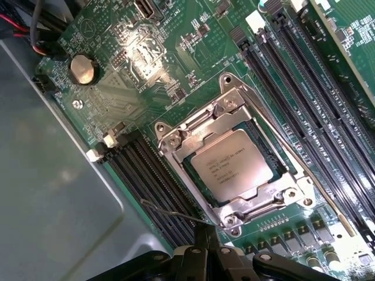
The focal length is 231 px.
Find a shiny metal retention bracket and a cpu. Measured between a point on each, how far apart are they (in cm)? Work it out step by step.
Shiny metal retention bracket: at (194, 131), depth ≈ 15.4 cm
Cpu: at (232, 163), depth ≈ 15.0 cm
Offset in the image plane ≈ 3.3 cm
Depth offset = 15.4 - 15.0 = 0.4 cm
Total distance = sqrt(offset in the image plane^2 + depth offset^2) = sqrt(3.3^2 + 0.4^2) = 3.3 cm
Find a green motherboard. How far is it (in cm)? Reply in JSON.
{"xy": [146, 53], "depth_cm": 15.4}
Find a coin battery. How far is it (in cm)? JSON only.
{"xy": [82, 68], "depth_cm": 16.5}
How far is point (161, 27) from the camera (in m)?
0.146
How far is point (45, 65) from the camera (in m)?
0.179
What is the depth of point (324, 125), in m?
0.131
